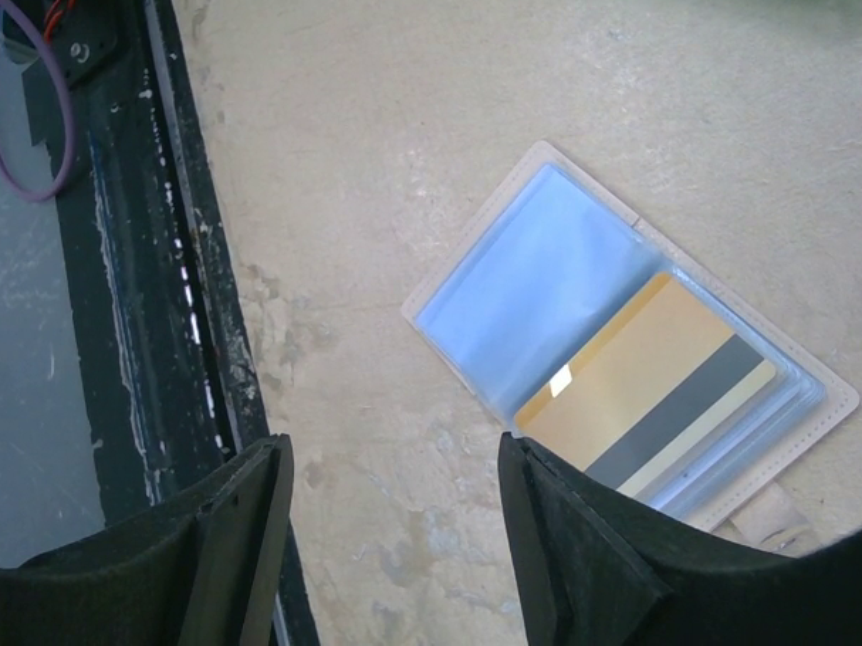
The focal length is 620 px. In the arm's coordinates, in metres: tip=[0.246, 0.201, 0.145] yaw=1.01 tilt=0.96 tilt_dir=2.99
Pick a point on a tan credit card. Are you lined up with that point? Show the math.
Tan credit card: pixel (666, 372)
Going straight down, the gripper lands at: (552, 426)
Offset right in the picture ≈ 0.049 m
Offset up in the picture ≈ 0.022 m
Picture right, in the arm's axes = (cos(yaw), sin(yaw)) = (cos(1.01), sin(1.01)) = (0.532, 0.847)
Picture up, in the arm's axes = (-sin(yaw), cos(yaw)) = (-0.847, 0.532)
Move = offset right * picture right + offset up * picture up = 0.049 * (0.532, 0.847) + 0.022 * (-0.847, 0.532) = (0.007, 0.053) m
Goal = tip + move = (0.246, 0.201) + (0.007, 0.053) = (0.253, 0.254) m
Distance to move = sqrt(0.007^2 + 0.053^2) = 0.053 m
Lined up (within 0.02 m)? 0.053 >= 0.02, so no
